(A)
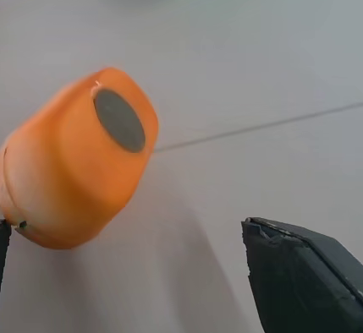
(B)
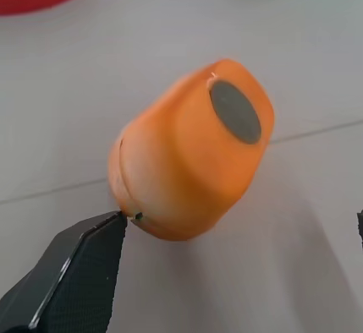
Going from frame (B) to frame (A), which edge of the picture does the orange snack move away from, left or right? right
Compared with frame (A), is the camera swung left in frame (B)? yes
